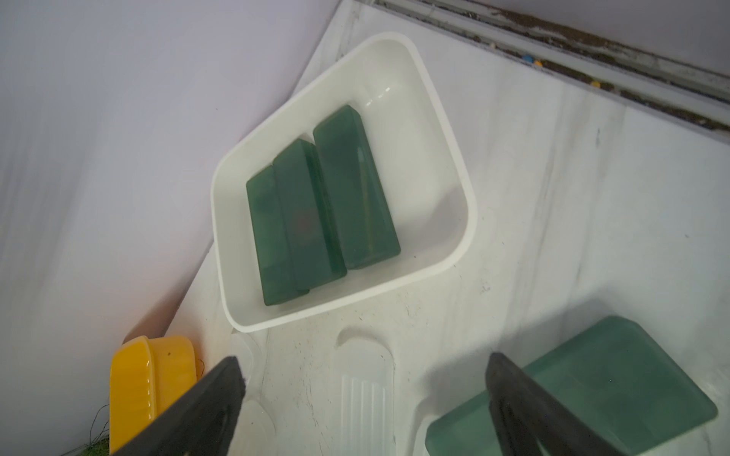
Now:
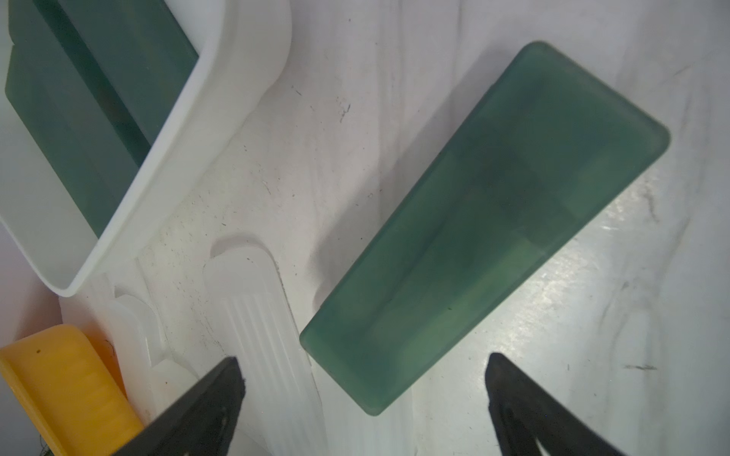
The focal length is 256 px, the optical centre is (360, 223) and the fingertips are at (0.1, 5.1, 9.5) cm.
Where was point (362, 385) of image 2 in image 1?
out of view
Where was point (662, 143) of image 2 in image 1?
[713, 412]
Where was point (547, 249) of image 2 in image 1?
[632, 450]
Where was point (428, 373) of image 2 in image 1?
out of view
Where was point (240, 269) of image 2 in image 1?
[371, 360]
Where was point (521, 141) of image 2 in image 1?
[616, 371]
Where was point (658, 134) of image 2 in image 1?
[711, 407]
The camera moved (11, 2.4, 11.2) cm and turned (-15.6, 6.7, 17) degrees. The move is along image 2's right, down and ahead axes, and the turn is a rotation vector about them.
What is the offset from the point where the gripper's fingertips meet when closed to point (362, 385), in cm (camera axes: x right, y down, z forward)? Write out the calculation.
Same point in image 1: out of view, so can't triangulate
Estimated depth ≈ 16.2 cm
Right of the camera ≈ 0.1 cm
Down from the camera ≈ 9.6 cm
Offset = (right, down, depth) - fingertips = (0.1, 9.6, 16.2) - (0.1, 5.1, 9.5) = (0.0, 4.5, 6.7) cm
Between the fingers? no
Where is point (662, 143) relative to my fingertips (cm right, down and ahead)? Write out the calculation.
Same point in image 1: (713, 412)
Lens distortion: small, but non-square pixels can throw off triangulation
Estimated depth ≈ 9.9 cm
Right of the camera ≈ 11.7 cm
Down from the camera ≈ -2.9 cm
Offset = (right, down, depth) - fingertips = (11.7, -2.9, 9.9) - (0.1, 5.1, 9.5) = (11.6, -8.0, 0.4) cm
Between the fingers? no
